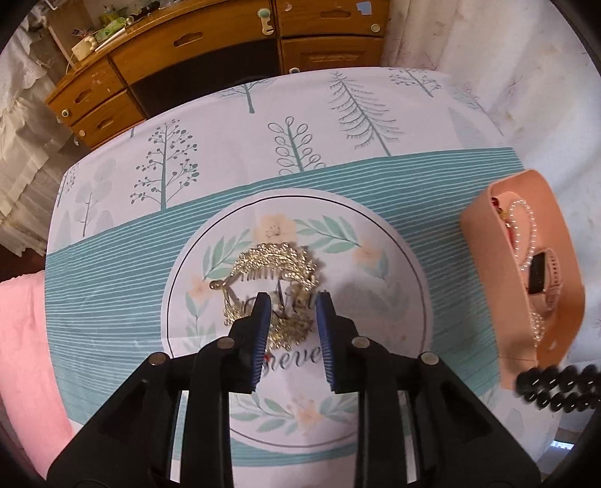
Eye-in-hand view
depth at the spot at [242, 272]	16.0 cm
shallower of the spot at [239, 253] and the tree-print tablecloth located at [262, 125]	the spot at [239, 253]
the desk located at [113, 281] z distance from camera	16.6 cm
